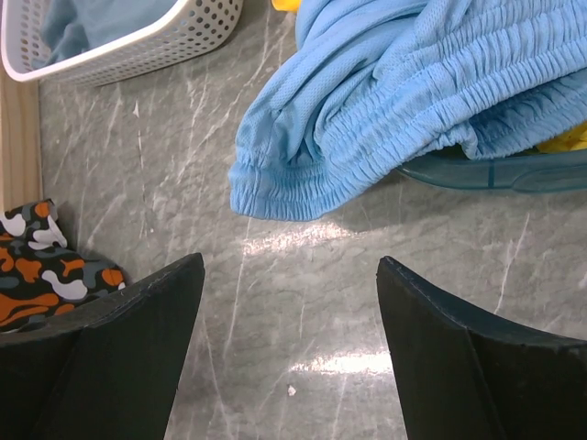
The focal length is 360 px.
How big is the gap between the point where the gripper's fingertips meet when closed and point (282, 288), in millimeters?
200

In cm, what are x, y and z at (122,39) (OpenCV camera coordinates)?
(-17.3, -17.3, 34.6)

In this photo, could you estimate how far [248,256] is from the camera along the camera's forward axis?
0.364m

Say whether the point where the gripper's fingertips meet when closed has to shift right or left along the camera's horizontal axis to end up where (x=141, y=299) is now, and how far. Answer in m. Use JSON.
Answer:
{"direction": "left", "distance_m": 0.037}

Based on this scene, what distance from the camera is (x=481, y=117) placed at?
0.716 ft

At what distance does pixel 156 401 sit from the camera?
0.103 metres

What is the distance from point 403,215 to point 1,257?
44.0cm

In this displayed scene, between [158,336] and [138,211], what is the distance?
0.380 m

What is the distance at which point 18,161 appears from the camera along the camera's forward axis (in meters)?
0.526

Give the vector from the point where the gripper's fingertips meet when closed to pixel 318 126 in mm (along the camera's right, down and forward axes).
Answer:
(16, -75, 72)

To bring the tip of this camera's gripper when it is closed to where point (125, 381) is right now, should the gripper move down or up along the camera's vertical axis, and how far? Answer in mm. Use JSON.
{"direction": "down", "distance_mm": 21}

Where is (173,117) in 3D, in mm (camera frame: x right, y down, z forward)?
(-152, -120, 429)

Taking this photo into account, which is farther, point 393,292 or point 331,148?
point 331,148

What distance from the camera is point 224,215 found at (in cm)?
38.2

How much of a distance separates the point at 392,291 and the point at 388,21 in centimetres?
15.1

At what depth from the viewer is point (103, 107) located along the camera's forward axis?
0.495 m

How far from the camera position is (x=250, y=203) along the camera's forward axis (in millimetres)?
241

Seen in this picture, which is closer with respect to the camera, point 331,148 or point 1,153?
point 331,148

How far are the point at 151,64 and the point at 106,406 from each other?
42.9cm

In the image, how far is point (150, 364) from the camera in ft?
0.324

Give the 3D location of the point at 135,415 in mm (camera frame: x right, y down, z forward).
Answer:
(-42, 50, 90)

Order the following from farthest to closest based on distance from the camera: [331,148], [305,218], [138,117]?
[138,117]
[305,218]
[331,148]

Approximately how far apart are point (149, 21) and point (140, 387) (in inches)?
16.88

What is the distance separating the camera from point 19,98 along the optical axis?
1.801 feet

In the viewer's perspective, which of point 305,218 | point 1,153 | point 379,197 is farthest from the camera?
point 1,153

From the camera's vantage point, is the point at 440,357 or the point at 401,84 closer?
the point at 440,357

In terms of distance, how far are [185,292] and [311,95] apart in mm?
136
